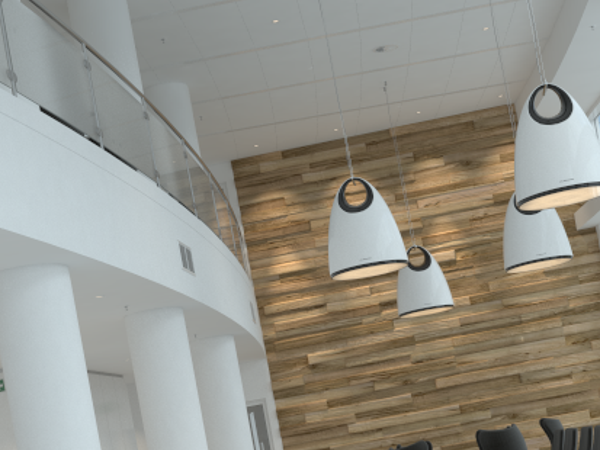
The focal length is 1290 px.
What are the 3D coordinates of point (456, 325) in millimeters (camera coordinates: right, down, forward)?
(2767, 1767, 22670)

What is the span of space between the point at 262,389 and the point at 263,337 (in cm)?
94

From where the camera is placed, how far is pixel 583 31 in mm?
17683

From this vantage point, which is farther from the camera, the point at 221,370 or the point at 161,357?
the point at 221,370

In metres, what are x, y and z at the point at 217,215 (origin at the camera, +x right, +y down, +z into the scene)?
(-1.10, -0.11, 17.53)

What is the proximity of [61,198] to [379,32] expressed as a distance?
8.67 m

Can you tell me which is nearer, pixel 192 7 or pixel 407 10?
pixel 192 7

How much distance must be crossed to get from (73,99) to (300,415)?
12.5 metres

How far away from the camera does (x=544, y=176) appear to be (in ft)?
37.5

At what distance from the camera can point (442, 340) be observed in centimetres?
2268

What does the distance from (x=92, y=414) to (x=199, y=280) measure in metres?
4.20

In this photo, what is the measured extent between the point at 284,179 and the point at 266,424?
4.41 m

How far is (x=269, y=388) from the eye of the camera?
2298cm

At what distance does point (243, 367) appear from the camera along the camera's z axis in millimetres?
23102

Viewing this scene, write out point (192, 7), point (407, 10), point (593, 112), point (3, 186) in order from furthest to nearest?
point (593, 112) > point (407, 10) > point (192, 7) > point (3, 186)

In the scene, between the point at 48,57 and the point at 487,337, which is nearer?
the point at 48,57

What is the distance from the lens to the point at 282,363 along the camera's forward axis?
23007 millimetres

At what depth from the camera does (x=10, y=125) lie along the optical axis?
378 inches

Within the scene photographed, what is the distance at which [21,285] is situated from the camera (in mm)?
10428

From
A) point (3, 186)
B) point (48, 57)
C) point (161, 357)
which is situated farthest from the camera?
point (161, 357)

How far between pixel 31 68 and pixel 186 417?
495cm

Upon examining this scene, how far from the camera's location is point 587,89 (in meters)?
20.8

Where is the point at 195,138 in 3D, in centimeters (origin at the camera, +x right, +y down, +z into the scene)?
(-146, -118, 1867)
